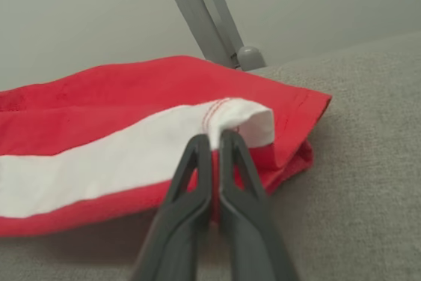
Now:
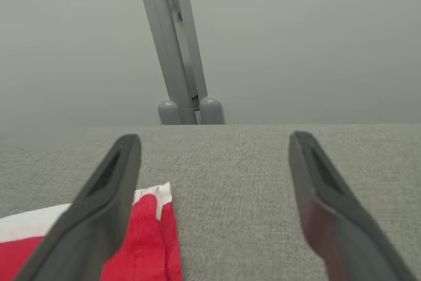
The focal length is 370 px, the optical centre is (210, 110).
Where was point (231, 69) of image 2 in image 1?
[266, 14]
